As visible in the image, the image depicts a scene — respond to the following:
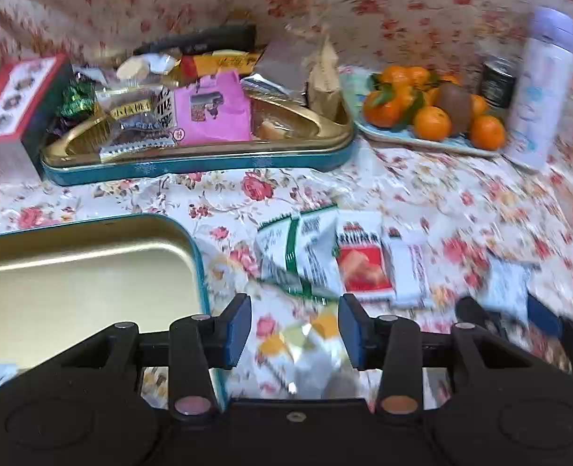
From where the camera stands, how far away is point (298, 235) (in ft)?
0.711

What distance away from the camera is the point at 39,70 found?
0.280 m

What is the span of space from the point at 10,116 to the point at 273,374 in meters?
0.322

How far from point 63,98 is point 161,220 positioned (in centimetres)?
18.5

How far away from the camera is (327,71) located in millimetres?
305

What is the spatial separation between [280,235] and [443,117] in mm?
223

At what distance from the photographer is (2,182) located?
26.4 cm

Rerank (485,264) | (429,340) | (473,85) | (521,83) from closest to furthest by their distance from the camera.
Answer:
(429,340)
(485,264)
(521,83)
(473,85)

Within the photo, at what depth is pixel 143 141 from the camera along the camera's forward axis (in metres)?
0.264

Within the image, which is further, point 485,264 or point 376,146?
point 376,146

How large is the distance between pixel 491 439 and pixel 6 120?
38.3cm

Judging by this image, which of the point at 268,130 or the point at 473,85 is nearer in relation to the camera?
the point at 268,130

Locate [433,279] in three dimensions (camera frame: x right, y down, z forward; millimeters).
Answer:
(113, 37, 253)

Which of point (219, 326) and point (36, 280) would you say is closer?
point (219, 326)

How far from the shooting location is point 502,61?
0.347m

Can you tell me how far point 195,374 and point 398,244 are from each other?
0.217m

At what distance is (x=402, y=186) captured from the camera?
1.001 feet

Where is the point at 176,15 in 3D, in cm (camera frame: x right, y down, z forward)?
(-13.2, -25.4, 34.2)

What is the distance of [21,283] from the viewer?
0.216 m

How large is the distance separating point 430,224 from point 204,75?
251 millimetres

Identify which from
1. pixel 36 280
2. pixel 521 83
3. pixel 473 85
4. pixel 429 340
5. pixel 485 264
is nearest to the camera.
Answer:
pixel 429 340

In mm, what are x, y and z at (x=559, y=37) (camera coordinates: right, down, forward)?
(290, -206, 243)

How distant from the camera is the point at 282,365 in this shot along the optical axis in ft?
0.648
